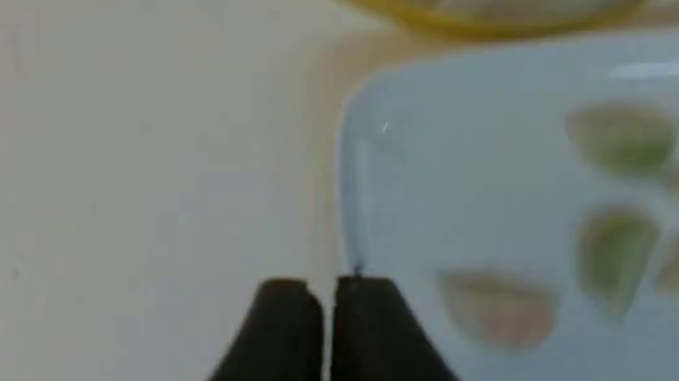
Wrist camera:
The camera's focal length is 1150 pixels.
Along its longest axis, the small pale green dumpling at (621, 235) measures 41 mm.
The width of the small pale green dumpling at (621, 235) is 28 mm.
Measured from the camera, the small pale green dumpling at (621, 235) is 441 mm away.
